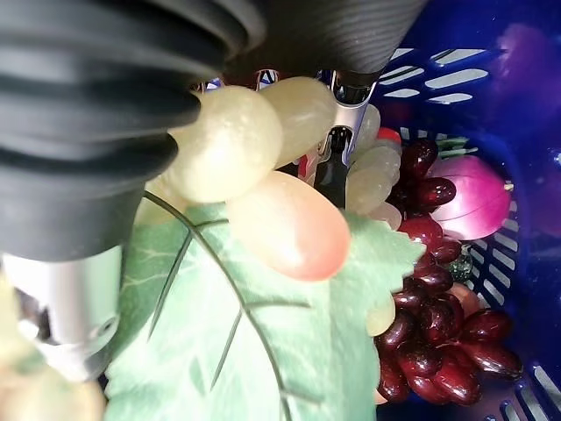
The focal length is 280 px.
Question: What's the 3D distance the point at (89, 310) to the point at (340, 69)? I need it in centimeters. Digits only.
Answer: 9.5

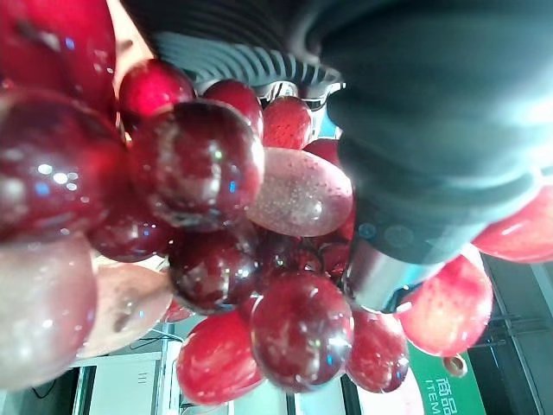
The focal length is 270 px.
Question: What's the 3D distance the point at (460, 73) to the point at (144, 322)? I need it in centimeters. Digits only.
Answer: 9.7

